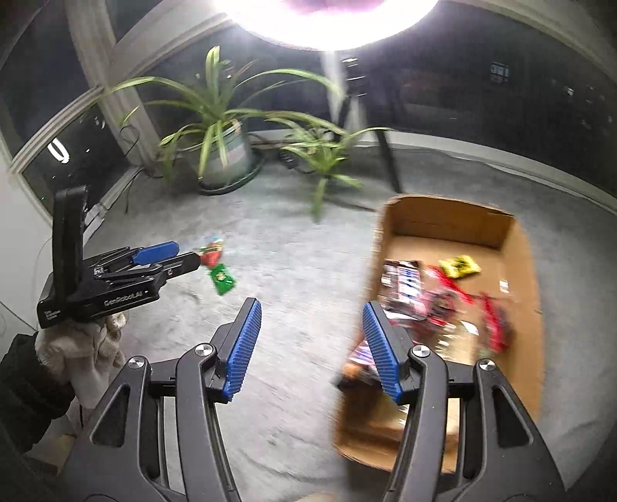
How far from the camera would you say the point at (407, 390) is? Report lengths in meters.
0.061
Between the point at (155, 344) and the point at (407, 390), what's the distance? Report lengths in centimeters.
33.0
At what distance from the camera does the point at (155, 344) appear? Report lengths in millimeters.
260
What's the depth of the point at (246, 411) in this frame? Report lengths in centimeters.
19.6
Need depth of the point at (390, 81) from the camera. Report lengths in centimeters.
35.0
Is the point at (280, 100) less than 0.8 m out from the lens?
yep
